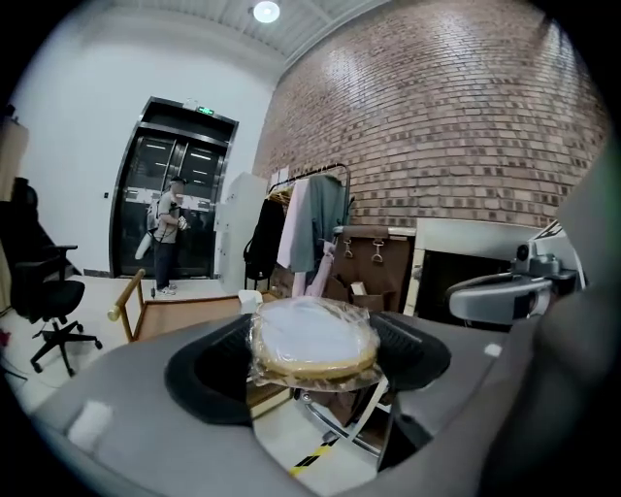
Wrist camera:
Along the camera's viewing axis, the surface at (343,285) is four hundred ninety-seven millimetres out.
Along the camera's viewing axis, the surface at (353,149) is one thousand fifty-six millimetres out.
Along the camera's viewing axis, the surface at (309,194) is seven hundred twenty-six millimetres out.
Along the camera's viewing axis, the surface at (244,161) is two thousand six hundred sixty-five millimetres out.
Along the camera's viewing axis, the surface at (194,161) is two thousand one hundred twenty-seven millimetres out.
Along the camera's viewing axis, the surface at (210,308) is five hundred thirty-five millimetres out.
